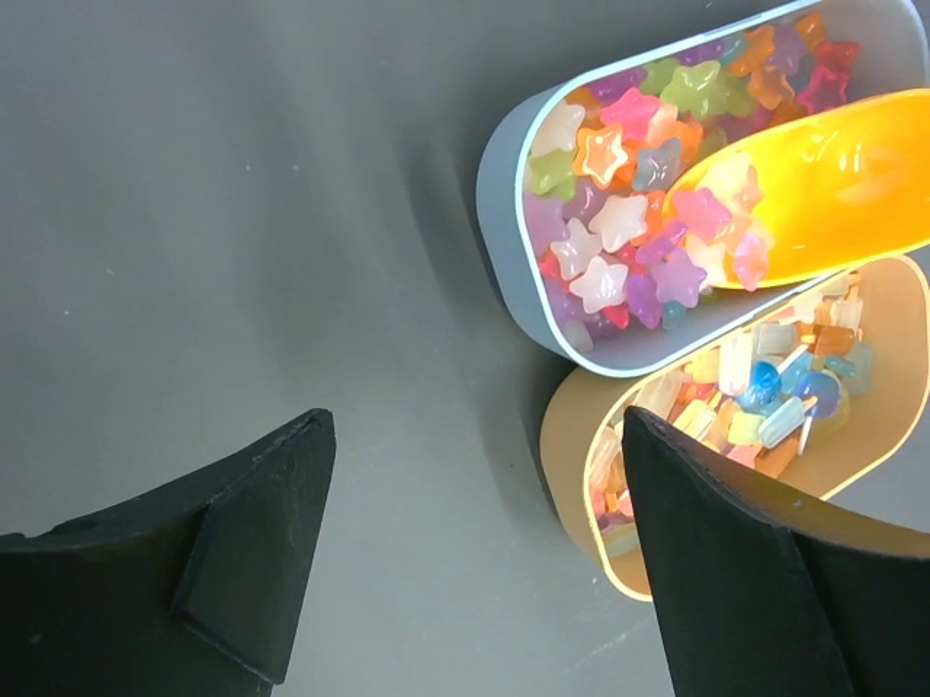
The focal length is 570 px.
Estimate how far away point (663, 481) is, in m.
0.115
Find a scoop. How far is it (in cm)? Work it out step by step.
Pixel: (844, 173)
Endpoints: (789, 122), (831, 272)
Span in the image = sqrt((831 - 789)^2 + (272 - 122)^2) = 156 px
True span: about 5.9 cm
Distance = focal length * true span / span in the image = 570 * 5.9 / 156 = 21.6 cm
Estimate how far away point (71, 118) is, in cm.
16.0
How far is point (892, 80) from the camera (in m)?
0.236
